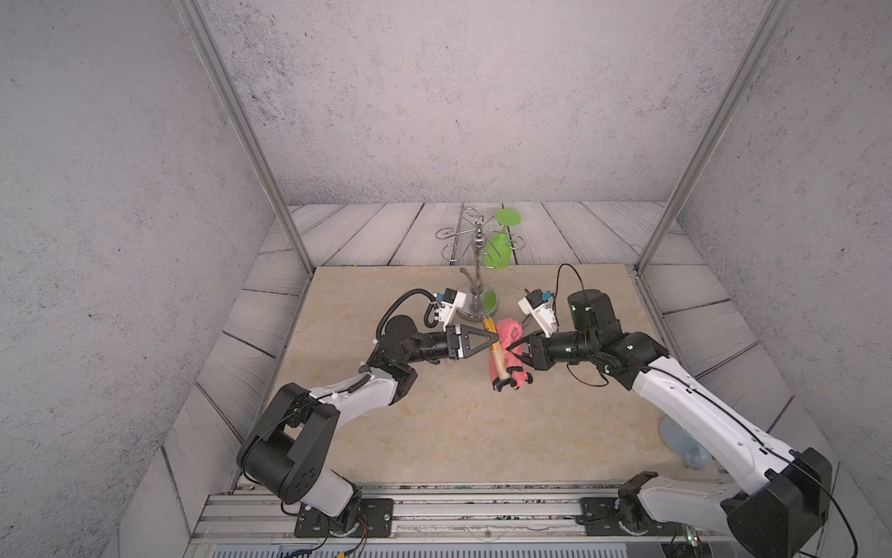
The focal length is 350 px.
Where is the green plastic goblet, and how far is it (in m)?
(499, 244), 1.005 m
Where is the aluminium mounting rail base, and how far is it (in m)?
(357, 520), 0.735 m
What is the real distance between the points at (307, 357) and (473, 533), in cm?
63.0
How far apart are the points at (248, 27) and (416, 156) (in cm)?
44.3
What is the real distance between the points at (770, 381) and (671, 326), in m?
0.361
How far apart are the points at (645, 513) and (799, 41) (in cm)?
95.1
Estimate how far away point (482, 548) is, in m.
0.713
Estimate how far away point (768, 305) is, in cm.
76.9
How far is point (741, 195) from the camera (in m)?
0.835
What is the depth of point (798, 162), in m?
0.697
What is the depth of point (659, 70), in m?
0.815
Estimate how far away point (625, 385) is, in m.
0.547
